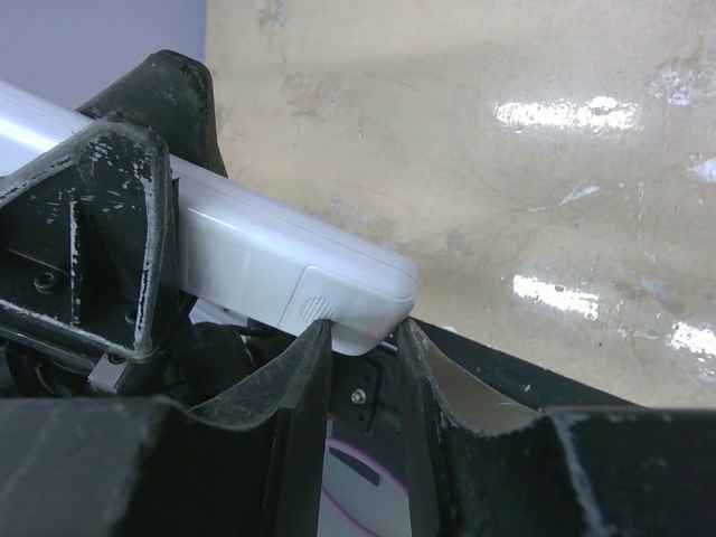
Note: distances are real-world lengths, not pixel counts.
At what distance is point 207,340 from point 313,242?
10.33 inches

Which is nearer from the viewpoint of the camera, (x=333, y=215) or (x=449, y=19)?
(x=449, y=19)

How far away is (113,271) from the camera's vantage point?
0.131 metres

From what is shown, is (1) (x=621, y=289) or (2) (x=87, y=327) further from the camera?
(1) (x=621, y=289)

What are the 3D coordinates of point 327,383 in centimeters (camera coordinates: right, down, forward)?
(-1.2, 3.2, 13.3)

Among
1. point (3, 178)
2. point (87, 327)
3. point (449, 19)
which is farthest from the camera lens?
point (449, 19)

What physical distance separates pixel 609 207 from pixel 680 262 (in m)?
0.049

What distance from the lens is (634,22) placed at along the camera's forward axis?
9.61 inches

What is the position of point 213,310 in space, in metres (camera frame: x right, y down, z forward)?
(-0.150, 0.034, 0.428)

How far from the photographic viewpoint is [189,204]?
114mm

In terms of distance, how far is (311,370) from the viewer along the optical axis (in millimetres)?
98

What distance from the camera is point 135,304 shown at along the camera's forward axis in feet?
0.466

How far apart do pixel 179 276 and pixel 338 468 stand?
1.176ft

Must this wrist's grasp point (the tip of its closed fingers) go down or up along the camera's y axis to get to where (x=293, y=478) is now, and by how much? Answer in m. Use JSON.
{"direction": "down", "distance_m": 0.017}

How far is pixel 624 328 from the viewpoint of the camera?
0.262 meters

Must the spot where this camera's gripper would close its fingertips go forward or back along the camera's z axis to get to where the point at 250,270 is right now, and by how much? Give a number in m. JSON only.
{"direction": "back", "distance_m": 0.022}

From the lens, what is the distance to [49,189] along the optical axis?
108mm

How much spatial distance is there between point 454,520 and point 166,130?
0.111 meters

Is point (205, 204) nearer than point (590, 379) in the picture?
Yes

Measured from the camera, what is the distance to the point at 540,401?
11.94 inches

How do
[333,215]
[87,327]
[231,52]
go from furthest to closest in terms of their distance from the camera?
1. [231,52]
2. [333,215]
3. [87,327]

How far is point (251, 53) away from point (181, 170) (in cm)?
43.4

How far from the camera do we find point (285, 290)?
0.131m

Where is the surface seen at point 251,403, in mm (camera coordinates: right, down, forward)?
(-20, 22, 77)

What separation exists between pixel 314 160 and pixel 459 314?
0.684 ft

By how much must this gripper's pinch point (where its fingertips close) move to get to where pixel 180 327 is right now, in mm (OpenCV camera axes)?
(-68, 1, 14)

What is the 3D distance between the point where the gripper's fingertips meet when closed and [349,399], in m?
0.278
